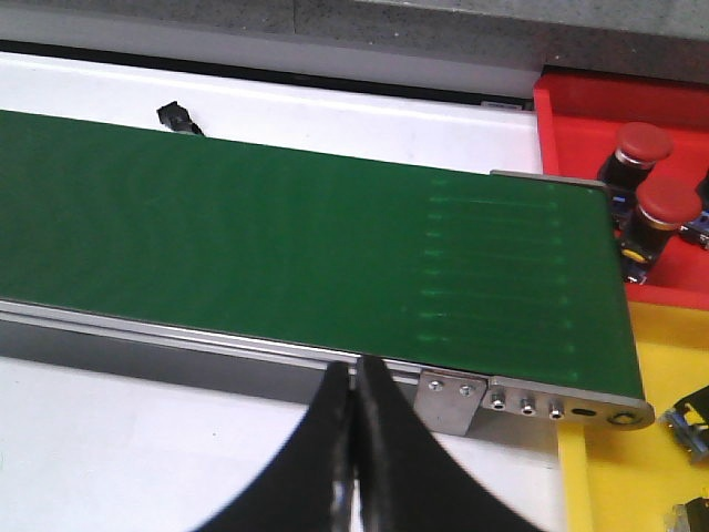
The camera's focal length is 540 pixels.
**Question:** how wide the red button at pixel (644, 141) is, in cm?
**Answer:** 3.6 centimeters

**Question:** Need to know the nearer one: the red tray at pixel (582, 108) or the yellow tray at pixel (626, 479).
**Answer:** the yellow tray

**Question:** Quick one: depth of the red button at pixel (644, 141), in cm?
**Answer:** 37.7 centimeters

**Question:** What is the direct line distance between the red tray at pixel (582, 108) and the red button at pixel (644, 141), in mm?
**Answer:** 137 millimeters

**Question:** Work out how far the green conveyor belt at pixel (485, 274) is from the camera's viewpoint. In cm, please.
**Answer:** 31.3 centimeters

